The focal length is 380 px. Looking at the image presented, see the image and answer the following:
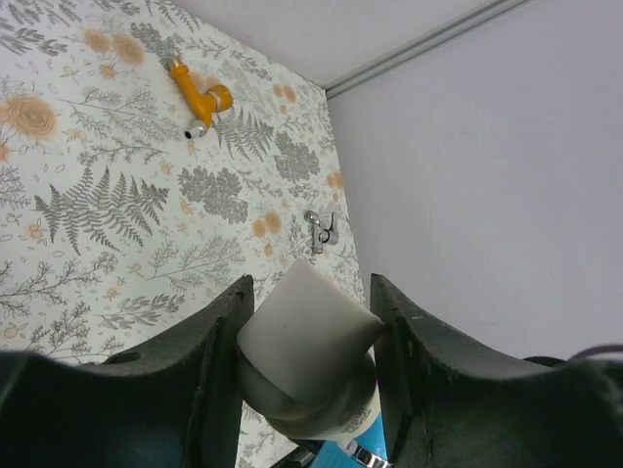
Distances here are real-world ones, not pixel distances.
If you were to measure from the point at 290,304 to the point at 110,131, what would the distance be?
17.55 inches

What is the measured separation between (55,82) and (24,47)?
40mm

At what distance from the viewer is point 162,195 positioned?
1.644ft

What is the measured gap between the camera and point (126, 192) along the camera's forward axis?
462mm

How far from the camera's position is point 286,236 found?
0.689 meters

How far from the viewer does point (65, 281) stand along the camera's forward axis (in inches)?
15.23

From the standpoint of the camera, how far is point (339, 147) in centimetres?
95.9

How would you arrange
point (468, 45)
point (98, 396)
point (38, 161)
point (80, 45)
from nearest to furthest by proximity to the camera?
point (98, 396), point (38, 161), point (80, 45), point (468, 45)

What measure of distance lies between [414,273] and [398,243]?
0.253 ft

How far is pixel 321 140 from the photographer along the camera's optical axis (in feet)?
2.841

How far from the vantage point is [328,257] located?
0.783 meters

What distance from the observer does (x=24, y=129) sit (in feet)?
1.273

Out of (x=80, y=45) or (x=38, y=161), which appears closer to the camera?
(x=38, y=161)

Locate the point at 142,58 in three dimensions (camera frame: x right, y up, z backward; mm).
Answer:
(-230, 239, -521)

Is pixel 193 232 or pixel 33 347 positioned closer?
pixel 33 347

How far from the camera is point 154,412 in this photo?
0.054m

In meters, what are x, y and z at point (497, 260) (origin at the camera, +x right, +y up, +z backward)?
(0.377, -0.055, -0.767)

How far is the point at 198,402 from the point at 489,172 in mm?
815

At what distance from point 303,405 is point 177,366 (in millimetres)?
51

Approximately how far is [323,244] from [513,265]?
1.251 ft

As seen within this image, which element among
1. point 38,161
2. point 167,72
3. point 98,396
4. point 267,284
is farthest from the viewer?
point 267,284

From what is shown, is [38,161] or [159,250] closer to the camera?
[38,161]

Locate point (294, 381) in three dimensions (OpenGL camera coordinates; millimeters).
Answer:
(-5, -41, -107)
